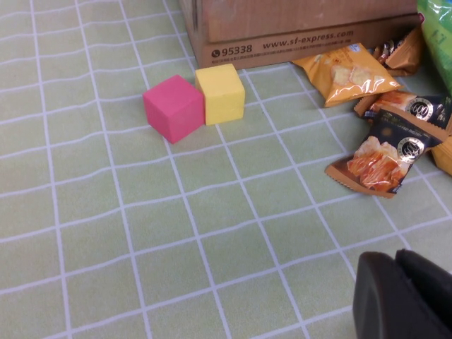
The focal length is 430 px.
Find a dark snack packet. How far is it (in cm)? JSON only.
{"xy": [399, 137], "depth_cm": 35.4}
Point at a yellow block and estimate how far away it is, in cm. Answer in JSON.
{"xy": [220, 85], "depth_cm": 37.3}
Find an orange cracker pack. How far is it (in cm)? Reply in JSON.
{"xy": [346, 73], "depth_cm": 40.2}
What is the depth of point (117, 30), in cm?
47.8
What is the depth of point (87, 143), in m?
0.378
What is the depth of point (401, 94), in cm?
38.8
